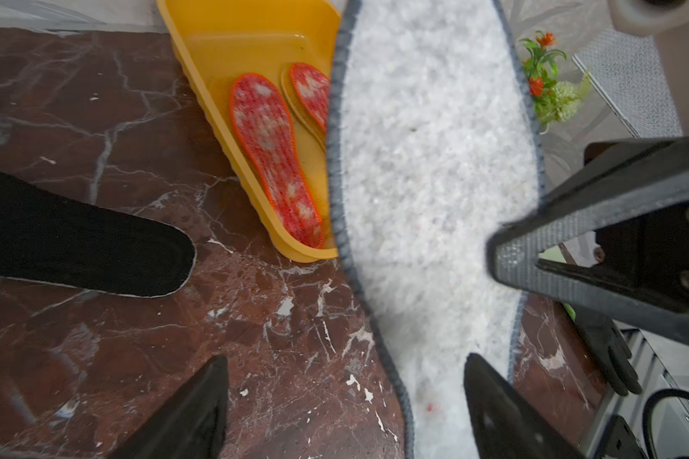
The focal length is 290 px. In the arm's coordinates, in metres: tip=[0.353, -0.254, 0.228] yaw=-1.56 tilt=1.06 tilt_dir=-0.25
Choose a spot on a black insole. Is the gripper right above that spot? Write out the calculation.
Black insole: at (18, 232)
Where the gripper would land: (248, 381)
Gap right in the picture ≈ -0.198 m
Gap up in the picture ≈ 0.096 m
Picture right, in the arm's axes = (cos(yaw), sin(yaw)) = (cos(-1.56), sin(-1.56)) = (0.011, -1.000)
Picture up, in the arm's axes = (-sin(yaw), cos(yaw)) = (1.000, 0.011)
Move = gap right × picture right + gap up × picture up = -0.198 × (0.011, -1.000) + 0.096 × (1.000, 0.011) = (0.094, 0.199) m
Goal = tip + move = (0.353, -0.254) + (0.094, 0.199) = (0.447, -0.055) m
Distance to move = √(0.094² + 0.199²) = 0.220 m
Lined up (within 0.02 m)? 0.220 ≥ 0.02, so no
